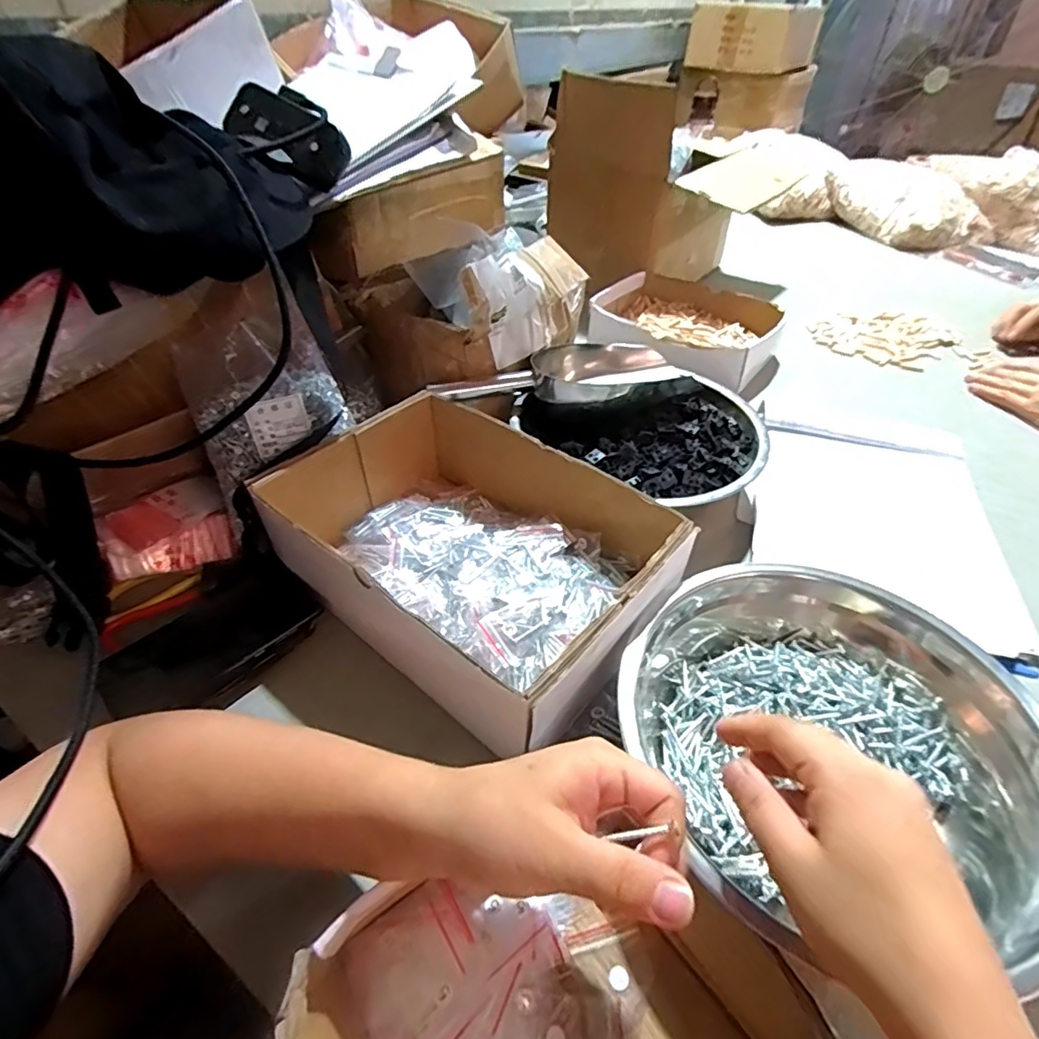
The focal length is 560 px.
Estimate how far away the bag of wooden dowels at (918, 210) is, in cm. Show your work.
Edge pixels: (830, 199), (983, 215)
Physical span ≈ 32.7 cm
Span in pixels = √((983 - 830)² + (215 - 199)²) = 154 px
Distance = focal length × physical span / span in pixels = 560 × 32.7 / 154 = 118.9 cm
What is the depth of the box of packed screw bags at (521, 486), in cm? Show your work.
Edge pixels: (273, 471), (570, 728)
Physical span ≈ 31.9 cm
Span in pixels = √((570 - 273)² + (728 - 471)²) = 393 px
Distance = focal length × physical span / span in pixels = 560 × 31.9 / 393 = 45.5 cm
